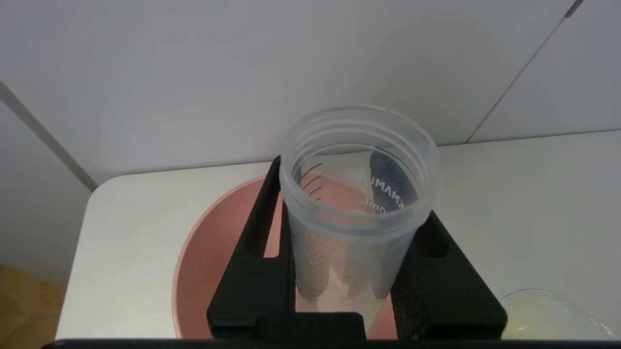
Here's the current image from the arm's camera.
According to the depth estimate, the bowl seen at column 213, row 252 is 0.220 metres from the camera.
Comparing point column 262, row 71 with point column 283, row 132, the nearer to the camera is point column 262, row 71.
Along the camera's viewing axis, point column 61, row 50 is 0.186 metres out.
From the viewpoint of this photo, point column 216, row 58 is 0.209 metres away.
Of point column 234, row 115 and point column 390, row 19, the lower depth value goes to point column 390, row 19.
